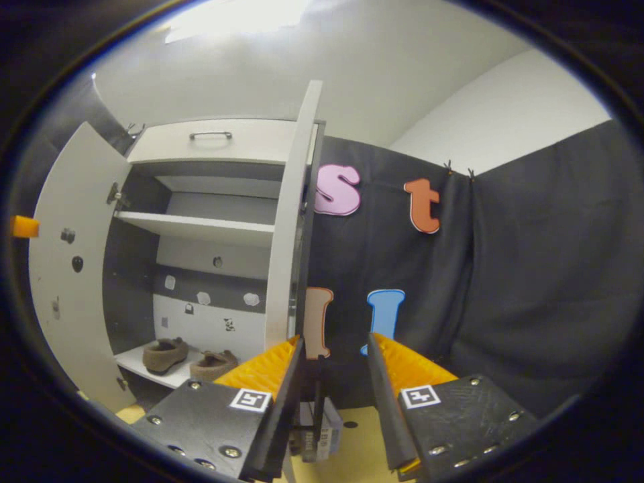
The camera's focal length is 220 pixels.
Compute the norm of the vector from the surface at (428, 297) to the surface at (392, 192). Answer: Best guess: 48.1cm.
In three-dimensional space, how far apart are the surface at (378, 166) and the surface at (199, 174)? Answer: Straight line: 68.3cm.
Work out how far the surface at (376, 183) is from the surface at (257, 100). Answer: That's roughly 134.4cm.
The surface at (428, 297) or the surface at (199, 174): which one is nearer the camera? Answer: The nearer one is the surface at (199, 174).
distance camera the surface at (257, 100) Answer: It's 129.1cm away.
